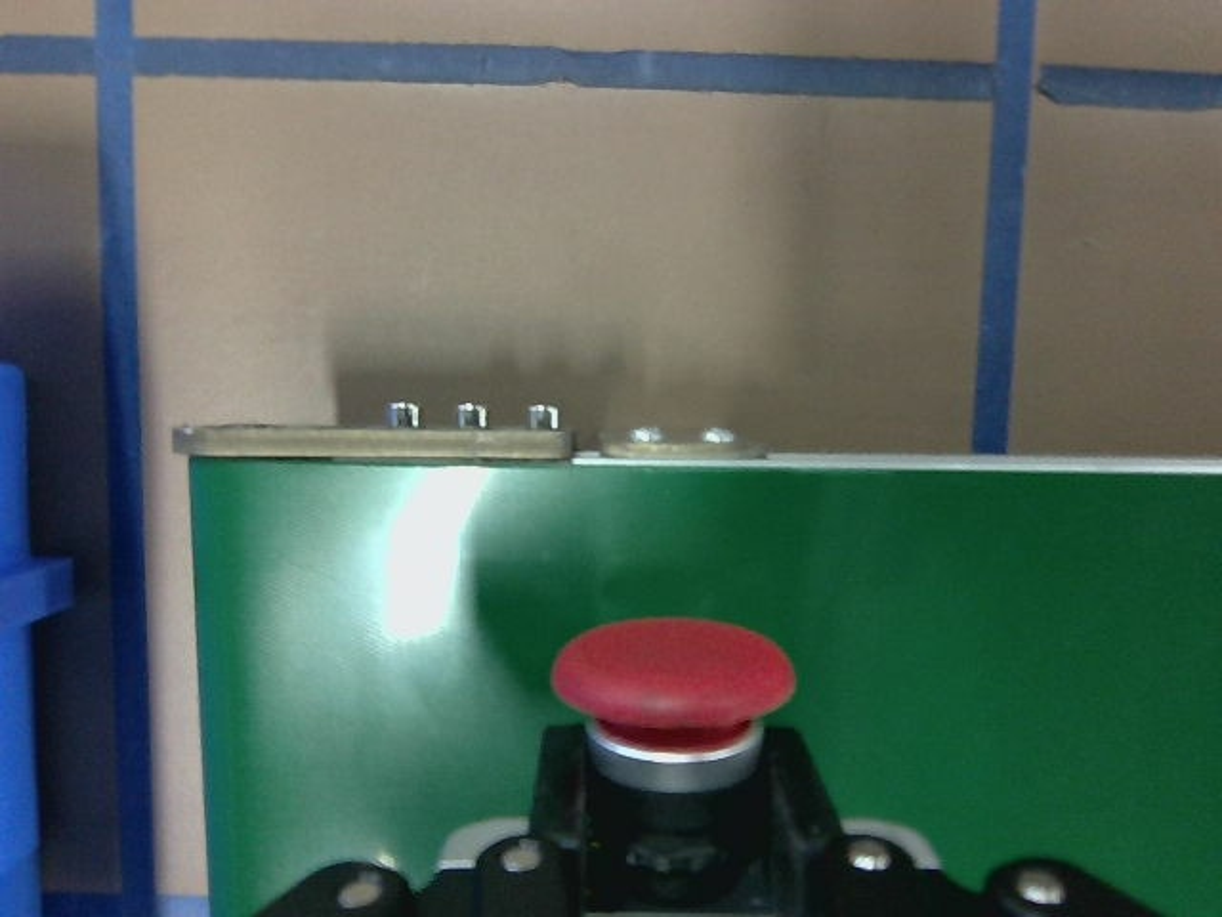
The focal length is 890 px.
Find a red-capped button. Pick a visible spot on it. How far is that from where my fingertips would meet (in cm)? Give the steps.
Where the fingertips would meet: at (684, 779), depth ≈ 16.0 cm
Red-capped button: at (669, 682), depth ≈ 13.3 cm
Ahead = object depth − fingertip depth = 13.3 − 16.0 = -2.7 cm
Right of the fingertips ≈ -0.4 cm
Down from the fingertips ≈ -2.4 cm
Straight-line distance = √(ahead² + right² + down²) = √((-2.7)² + (-0.4)² + (-2.4)²) = 3.6 cm
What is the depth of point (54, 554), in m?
0.248
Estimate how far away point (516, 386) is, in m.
0.244
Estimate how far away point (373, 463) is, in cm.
17.7
